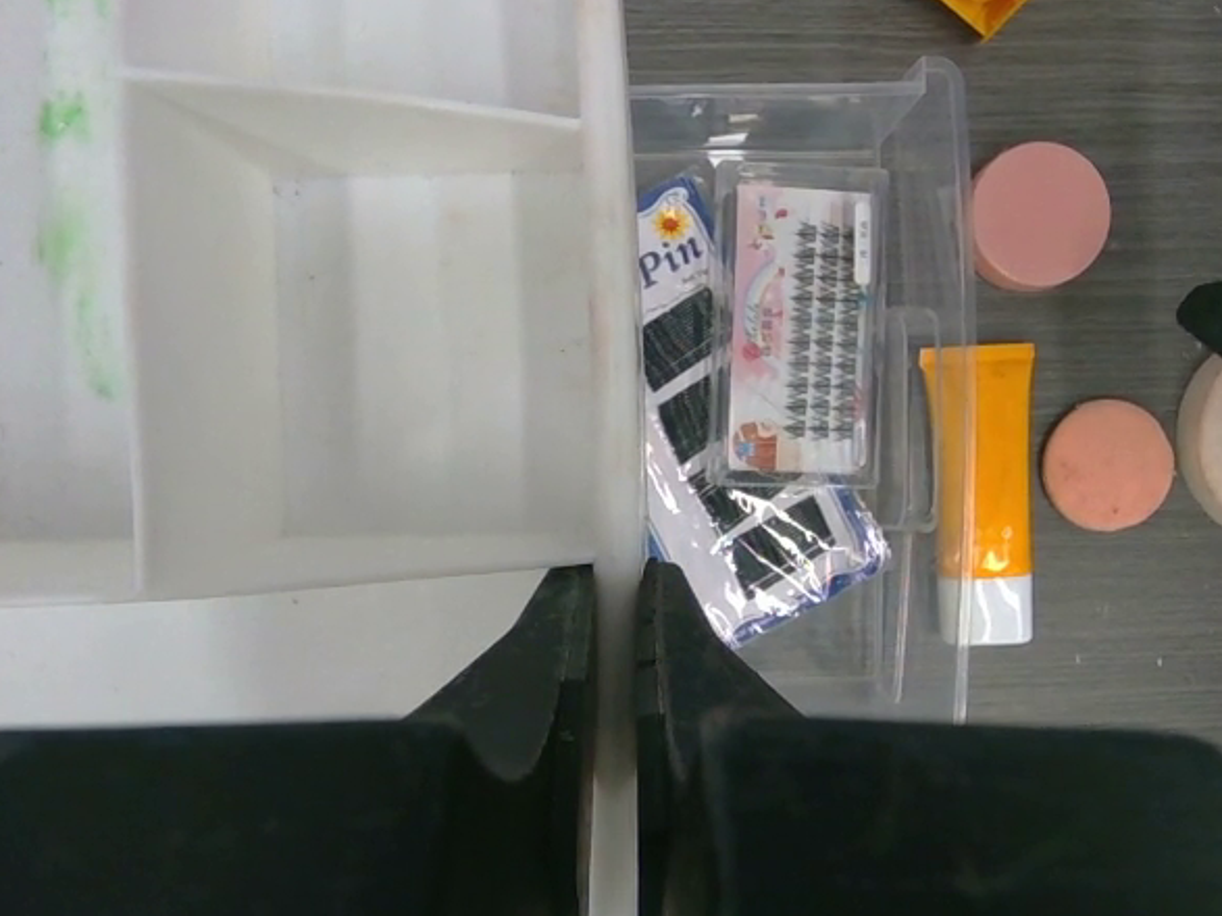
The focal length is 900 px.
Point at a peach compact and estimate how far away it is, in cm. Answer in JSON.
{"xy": [1108, 465], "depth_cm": 35.8}
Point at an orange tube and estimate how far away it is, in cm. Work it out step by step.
Location: (977, 461)
Edge pixels: (976, 346), (995, 644)
Span in pixels = √((995 − 976)² + (644 − 346)²) = 299 px
Physical span ≈ 11.6 cm
Distance from the camera = focal length × physical span / span in pixels = 900 × 11.6 / 299 = 34.9 cm
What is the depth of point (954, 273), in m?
0.356
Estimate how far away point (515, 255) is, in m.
0.196
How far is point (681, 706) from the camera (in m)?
0.082
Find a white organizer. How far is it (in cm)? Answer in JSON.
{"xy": [369, 336], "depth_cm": 19.7}
